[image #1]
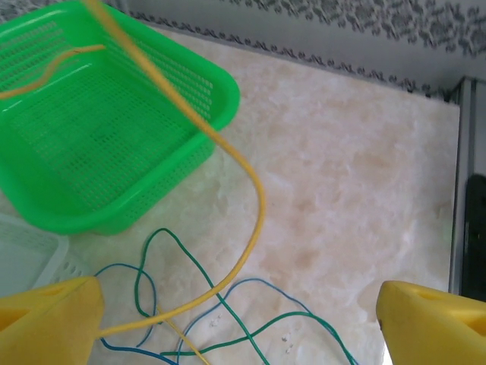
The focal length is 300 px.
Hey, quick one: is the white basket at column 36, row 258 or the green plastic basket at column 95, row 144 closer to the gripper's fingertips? the white basket
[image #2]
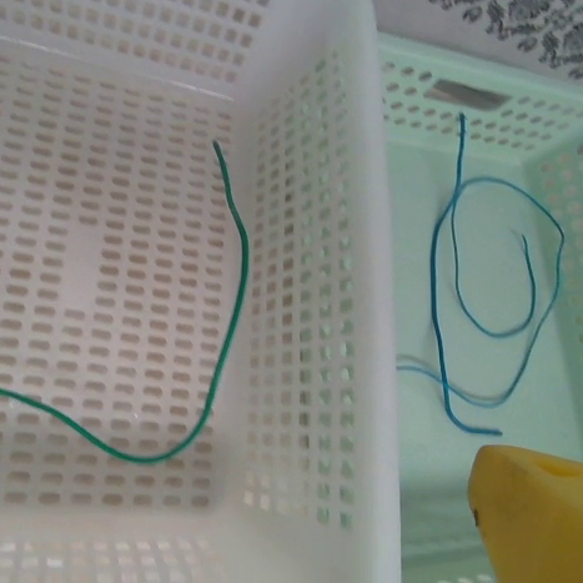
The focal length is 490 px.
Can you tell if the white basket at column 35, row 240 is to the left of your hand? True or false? true
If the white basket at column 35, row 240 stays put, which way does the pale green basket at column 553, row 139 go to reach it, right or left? left
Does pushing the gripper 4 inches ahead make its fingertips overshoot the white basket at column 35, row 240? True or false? false
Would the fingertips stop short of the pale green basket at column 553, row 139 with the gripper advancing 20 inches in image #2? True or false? false
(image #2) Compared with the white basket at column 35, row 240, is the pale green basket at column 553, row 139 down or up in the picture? up
